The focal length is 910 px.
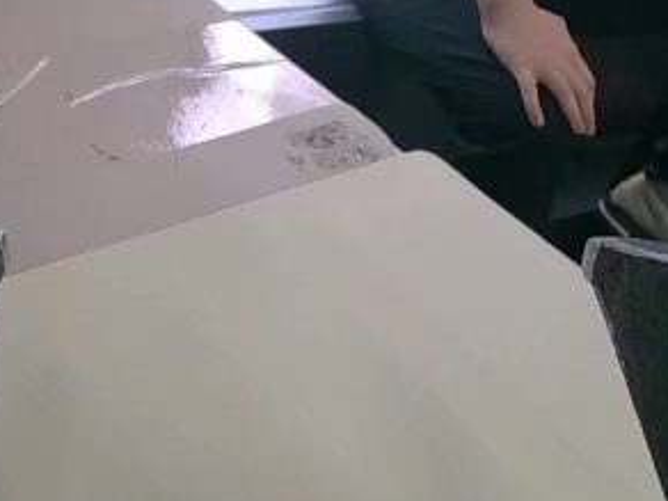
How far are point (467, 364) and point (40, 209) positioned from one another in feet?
0.35

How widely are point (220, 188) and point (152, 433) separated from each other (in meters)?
0.09

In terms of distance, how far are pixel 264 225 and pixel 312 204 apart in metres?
0.02

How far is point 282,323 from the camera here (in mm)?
202

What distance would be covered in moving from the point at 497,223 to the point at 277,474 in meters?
0.12

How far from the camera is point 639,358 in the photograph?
0.10 meters

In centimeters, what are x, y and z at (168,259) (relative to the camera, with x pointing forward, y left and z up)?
(21.0, 3.9, -0.2)

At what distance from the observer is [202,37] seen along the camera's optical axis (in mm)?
313

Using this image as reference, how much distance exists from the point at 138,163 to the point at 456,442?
0.371 feet

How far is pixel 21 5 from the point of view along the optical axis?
294 mm

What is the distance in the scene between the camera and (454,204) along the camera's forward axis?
0.27 metres

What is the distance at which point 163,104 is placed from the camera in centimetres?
27.1

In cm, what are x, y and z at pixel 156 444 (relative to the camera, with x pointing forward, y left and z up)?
(16.1, 3.1, -3.4)

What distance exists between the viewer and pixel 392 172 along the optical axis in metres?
0.27

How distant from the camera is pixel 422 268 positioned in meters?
0.24

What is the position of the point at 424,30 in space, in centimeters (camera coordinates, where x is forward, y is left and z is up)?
(97.5, -9.7, 23.7)

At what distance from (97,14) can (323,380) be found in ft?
0.58

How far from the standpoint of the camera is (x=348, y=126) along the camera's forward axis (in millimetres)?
292
